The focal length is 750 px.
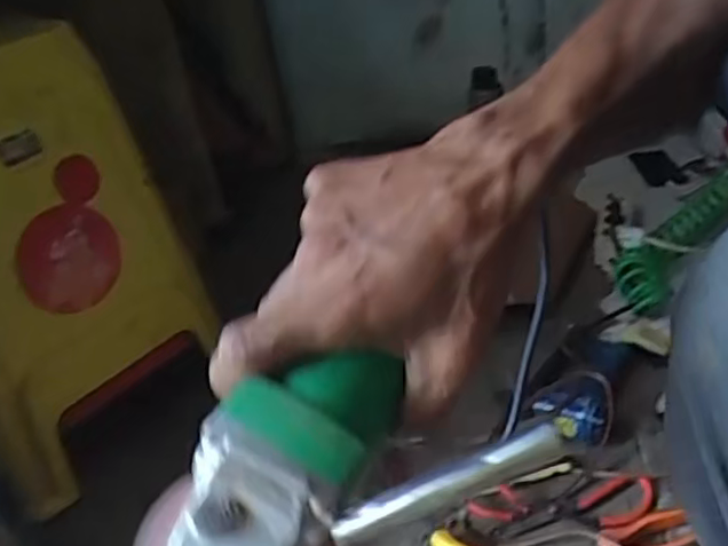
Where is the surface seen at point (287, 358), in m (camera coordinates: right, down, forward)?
(-0.031, 0.035, 0.308)

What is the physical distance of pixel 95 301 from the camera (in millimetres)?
851

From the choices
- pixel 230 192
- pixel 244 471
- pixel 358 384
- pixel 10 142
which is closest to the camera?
pixel 244 471

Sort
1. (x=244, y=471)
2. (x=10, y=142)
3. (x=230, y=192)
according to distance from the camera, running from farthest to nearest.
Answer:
(x=230, y=192)
(x=10, y=142)
(x=244, y=471)

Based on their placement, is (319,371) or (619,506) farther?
(619,506)

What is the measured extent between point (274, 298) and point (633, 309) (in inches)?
31.23

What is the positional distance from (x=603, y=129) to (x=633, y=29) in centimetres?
6.2

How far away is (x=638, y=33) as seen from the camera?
364 mm

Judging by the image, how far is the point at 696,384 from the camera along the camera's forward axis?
0.339 metres

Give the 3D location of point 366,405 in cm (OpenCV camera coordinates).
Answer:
(0.1, 5.8, 32.7)

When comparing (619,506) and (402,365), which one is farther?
(619,506)

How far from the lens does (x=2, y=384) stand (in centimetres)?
80.9

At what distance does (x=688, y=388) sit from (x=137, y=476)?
70.3 centimetres

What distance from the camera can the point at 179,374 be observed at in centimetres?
90.5

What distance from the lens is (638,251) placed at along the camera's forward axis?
1.081 meters

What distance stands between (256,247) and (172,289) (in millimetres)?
535

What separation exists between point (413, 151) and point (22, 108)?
1.798ft

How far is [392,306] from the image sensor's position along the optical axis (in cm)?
30.4

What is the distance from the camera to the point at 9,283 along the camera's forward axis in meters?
0.796

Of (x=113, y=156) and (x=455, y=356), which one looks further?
(x=113, y=156)

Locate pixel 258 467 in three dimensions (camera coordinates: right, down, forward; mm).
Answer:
(-41, 75, 289)

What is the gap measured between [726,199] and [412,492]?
40.49 inches

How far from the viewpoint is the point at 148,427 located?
2.913ft
